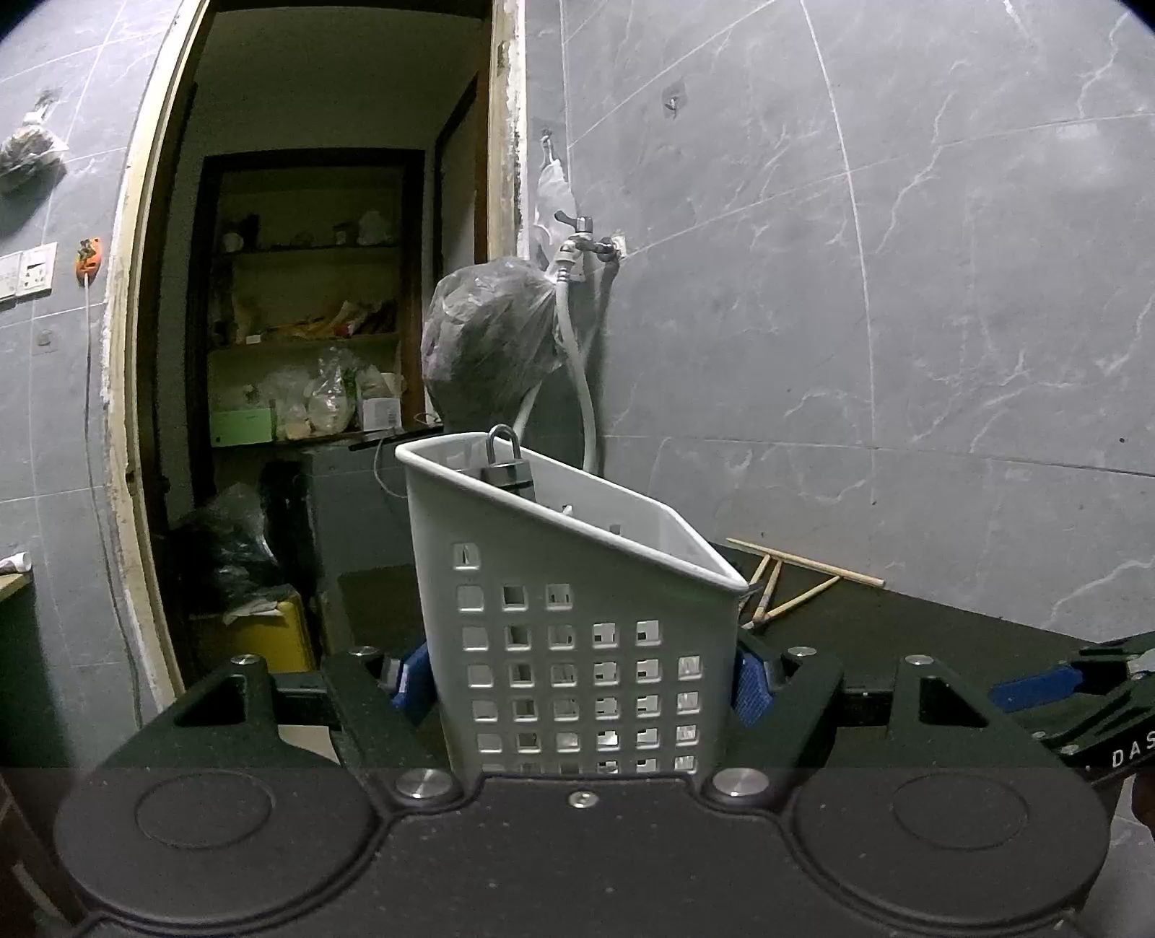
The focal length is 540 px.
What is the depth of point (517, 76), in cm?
87.2
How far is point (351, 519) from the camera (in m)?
1.19
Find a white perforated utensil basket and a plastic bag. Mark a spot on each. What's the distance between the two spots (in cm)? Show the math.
White perforated utensil basket: pixel (579, 633), depth ≈ 10.8 cm
Plastic bag: pixel (487, 340), depth ≈ 74.7 cm
Offset in the image plane ≈ 29.0 cm
Depth offset = 74.7 - 10.8 = 63.9 cm
Distance = √(offset in the image plane² + depth offset²) = √(29.0² + 63.9²) = 70.2 cm
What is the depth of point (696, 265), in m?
0.69
